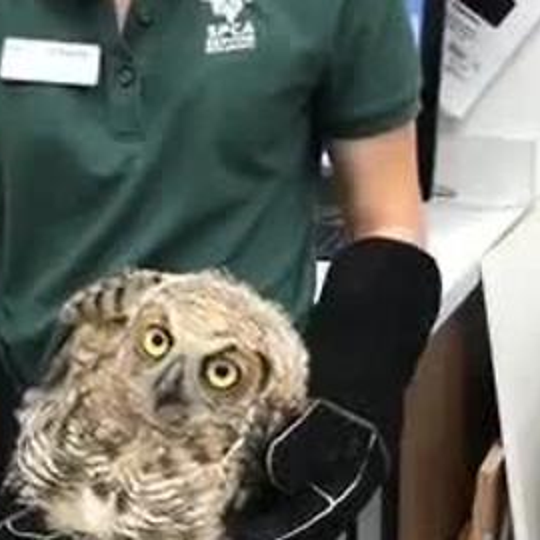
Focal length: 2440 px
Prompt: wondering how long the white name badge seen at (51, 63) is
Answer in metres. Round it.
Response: 0.07 m

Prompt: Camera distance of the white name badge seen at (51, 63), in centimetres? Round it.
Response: 183 cm

